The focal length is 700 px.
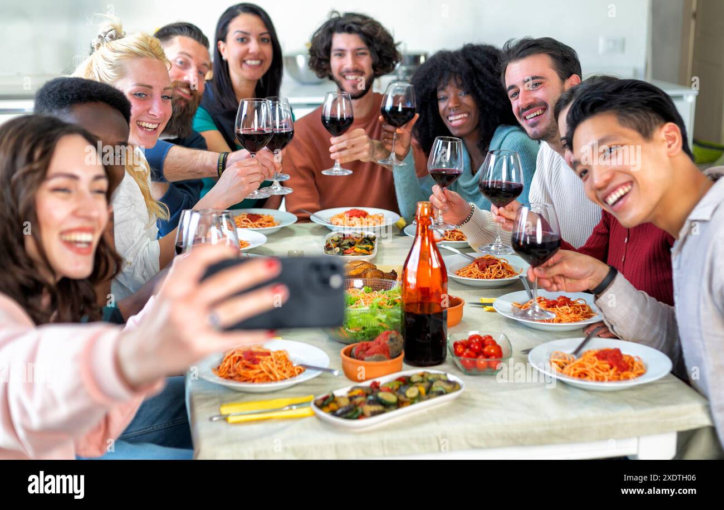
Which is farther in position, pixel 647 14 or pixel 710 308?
pixel 647 14

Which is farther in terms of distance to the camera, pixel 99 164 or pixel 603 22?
pixel 603 22

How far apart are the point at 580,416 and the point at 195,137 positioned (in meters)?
2.45

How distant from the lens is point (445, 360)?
4.53ft

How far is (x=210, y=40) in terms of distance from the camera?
5.33m

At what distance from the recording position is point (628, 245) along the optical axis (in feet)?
5.75

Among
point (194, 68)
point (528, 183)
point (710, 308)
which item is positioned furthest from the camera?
point (194, 68)

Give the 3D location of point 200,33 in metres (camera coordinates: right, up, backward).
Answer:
(-0.80, 1.09, -3.46)

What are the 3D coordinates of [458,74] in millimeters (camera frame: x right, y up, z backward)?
(405, 761, -2969)

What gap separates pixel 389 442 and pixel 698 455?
572mm

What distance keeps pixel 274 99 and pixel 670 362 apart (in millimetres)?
1465

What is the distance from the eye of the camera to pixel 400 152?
2766 mm

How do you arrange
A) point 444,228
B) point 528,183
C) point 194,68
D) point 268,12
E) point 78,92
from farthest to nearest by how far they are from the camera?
point 268,12
point 194,68
point 528,183
point 444,228
point 78,92

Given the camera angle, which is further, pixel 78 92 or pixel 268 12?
pixel 268 12

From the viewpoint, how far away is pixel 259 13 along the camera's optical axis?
3520 millimetres

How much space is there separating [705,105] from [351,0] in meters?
3.14

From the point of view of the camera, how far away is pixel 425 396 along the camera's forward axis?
1.18 meters

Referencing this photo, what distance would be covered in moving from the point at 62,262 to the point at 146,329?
1.22 feet

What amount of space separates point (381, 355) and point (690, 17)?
5.77 meters

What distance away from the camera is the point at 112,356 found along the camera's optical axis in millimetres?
717

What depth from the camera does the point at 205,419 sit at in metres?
1.16

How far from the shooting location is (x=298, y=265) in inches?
30.2

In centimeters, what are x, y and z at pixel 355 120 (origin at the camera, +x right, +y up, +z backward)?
(-3, 62, -325)
